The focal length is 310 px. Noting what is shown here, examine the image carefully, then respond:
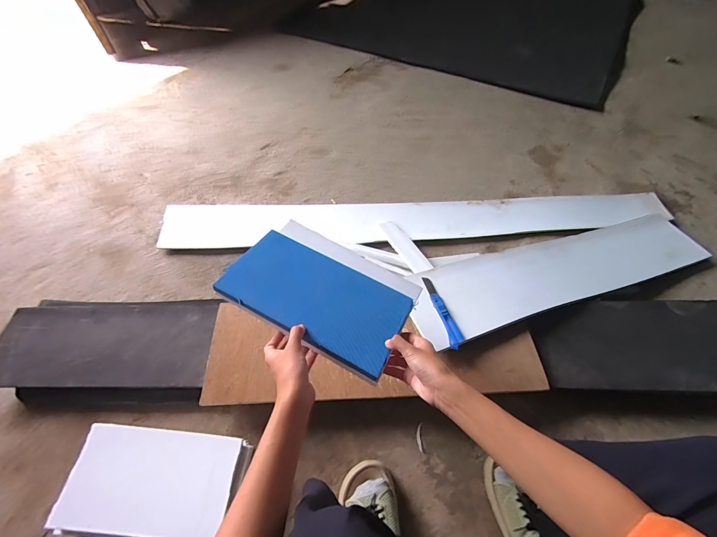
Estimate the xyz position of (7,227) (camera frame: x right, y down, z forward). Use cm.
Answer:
(-108.6, -12.7, 97.4)

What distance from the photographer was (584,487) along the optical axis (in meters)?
0.298

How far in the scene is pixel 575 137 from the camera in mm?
1173

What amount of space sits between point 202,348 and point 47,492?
369 millimetres

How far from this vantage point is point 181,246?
90.8cm

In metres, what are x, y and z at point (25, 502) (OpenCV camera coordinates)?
(-0.630, 0.444, 0.595)

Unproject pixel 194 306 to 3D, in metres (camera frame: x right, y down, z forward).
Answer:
(-0.386, 0.090, 0.741)

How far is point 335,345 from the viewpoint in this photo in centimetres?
46.0

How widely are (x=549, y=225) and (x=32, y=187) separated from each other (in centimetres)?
171.1

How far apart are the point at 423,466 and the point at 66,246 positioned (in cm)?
113.1

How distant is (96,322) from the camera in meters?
0.725

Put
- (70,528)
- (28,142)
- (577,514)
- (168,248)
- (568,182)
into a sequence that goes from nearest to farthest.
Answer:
(577,514)
(70,528)
(168,248)
(568,182)
(28,142)

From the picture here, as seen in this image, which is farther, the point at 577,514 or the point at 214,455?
the point at 214,455

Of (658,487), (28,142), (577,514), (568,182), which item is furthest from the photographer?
(28,142)

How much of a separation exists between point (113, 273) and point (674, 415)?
4.560 ft

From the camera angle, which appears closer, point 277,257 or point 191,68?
point 277,257

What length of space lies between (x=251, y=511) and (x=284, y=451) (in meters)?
0.057

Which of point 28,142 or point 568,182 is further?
point 28,142

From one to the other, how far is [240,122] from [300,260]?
3.234 feet

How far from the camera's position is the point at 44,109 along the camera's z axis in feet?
4.658

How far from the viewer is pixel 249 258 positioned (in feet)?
1.689

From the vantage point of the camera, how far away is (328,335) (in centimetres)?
47.1

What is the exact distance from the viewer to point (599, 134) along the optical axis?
3.833 ft
